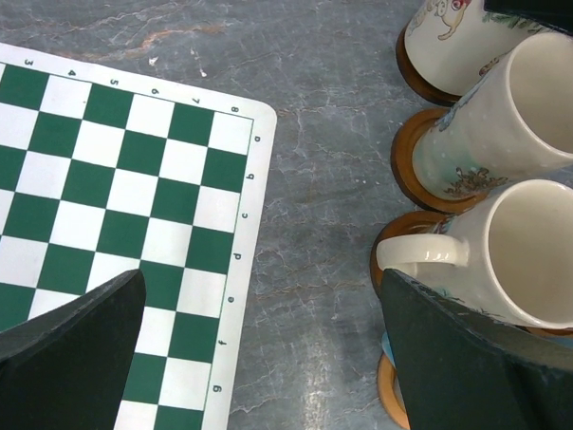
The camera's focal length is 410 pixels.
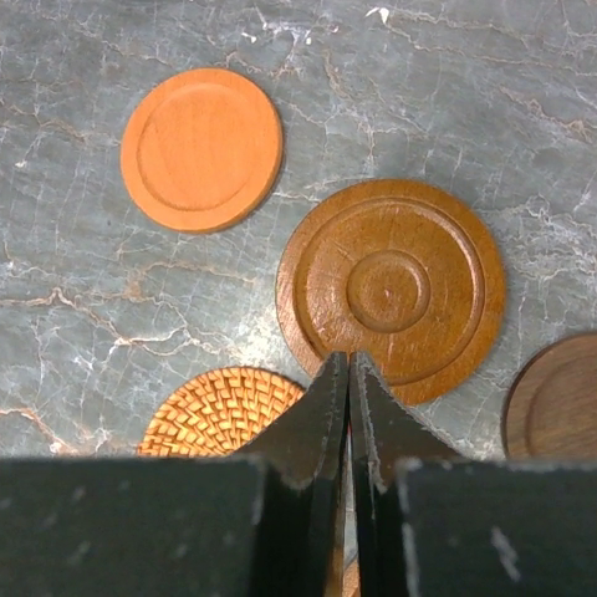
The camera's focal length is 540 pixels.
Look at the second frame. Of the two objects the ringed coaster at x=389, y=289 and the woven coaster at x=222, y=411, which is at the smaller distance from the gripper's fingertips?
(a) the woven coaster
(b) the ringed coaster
b
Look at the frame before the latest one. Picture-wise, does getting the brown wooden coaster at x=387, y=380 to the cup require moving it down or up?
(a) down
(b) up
b
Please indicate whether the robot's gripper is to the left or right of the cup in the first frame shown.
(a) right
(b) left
b
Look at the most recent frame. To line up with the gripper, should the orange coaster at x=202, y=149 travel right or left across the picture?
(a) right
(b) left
a
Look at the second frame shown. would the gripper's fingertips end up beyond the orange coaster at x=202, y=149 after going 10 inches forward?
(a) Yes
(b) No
a
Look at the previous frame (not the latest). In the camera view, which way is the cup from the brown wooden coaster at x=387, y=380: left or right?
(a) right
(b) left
a
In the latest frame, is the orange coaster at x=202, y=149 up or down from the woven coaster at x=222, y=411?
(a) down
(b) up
b
